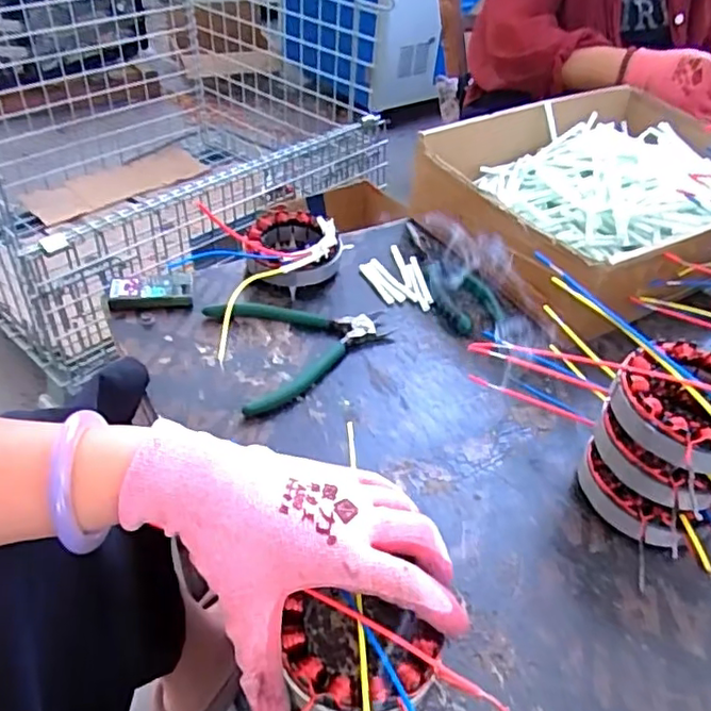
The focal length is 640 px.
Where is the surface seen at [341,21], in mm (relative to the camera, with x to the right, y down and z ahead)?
(-29, -667, 1279)

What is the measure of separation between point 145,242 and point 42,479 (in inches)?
32.03

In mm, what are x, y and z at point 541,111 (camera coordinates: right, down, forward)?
(197, -259, 679)

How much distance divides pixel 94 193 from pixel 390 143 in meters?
0.742

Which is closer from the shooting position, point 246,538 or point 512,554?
point 246,538

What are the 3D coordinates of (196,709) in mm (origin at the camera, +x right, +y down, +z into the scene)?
(-165, 368, 664)

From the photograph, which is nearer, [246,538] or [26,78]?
[246,538]

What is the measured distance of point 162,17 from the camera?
1689 mm

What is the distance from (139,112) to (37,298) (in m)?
0.897

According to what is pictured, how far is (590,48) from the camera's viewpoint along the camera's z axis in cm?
88.6

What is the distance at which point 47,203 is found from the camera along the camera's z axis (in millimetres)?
1498

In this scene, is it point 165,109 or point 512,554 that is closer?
point 512,554

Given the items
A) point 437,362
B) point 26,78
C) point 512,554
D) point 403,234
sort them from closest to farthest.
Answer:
point 512,554 < point 437,362 < point 403,234 < point 26,78

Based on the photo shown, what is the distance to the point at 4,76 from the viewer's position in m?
1.587

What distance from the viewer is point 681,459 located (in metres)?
0.350

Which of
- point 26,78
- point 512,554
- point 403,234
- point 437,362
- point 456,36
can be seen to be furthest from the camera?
point 26,78

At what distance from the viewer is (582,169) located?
655 millimetres

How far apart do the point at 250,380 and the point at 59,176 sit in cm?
132.9

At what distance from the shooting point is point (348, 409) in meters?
0.470

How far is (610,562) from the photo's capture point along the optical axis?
1.305 ft

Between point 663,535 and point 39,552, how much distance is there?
1.171 feet

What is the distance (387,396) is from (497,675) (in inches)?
8.08

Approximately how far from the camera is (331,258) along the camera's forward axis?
561 millimetres
